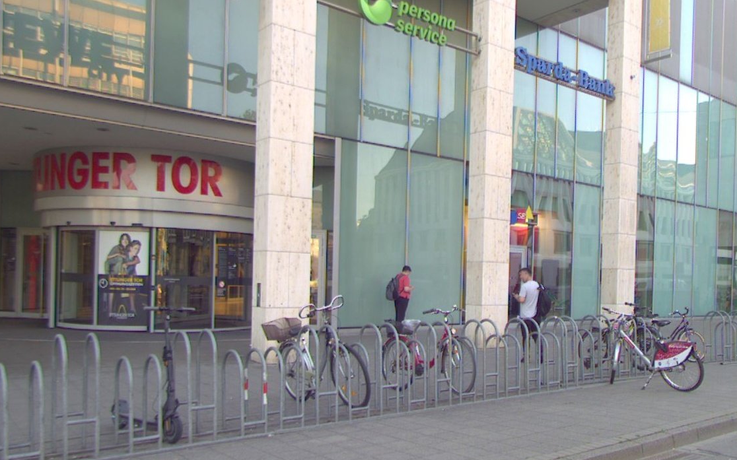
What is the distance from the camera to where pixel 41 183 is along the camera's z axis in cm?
1634

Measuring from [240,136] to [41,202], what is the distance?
5.37 m

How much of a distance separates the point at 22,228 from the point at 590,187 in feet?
57.5

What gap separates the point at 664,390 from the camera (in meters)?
8.34

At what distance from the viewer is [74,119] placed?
43.8ft

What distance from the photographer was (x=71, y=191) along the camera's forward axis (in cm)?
1563

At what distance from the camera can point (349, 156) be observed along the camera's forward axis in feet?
52.5

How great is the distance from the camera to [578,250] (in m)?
21.1

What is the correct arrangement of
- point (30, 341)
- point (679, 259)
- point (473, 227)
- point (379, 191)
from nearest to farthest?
point (30, 341)
point (473, 227)
point (379, 191)
point (679, 259)

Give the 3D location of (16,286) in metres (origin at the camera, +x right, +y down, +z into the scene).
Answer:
(-10.15, 1.62, 19.79)

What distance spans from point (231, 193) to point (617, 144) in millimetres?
10087

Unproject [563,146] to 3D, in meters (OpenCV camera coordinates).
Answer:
(6.27, -2.55, 20.78)

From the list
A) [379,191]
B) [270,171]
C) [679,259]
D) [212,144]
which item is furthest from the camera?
[679,259]

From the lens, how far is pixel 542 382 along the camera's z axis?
31.0 ft

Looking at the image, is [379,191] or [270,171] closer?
[270,171]

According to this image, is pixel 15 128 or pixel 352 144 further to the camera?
pixel 352 144

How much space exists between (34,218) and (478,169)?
1325 centimetres

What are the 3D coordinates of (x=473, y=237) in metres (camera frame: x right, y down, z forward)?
(2.31, 0.16, 14.22)

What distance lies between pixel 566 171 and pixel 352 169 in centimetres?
829

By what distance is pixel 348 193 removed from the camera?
1598 centimetres

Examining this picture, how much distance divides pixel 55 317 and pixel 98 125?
17.9ft

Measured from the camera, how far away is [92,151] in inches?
614

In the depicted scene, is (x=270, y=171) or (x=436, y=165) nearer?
(x=270, y=171)
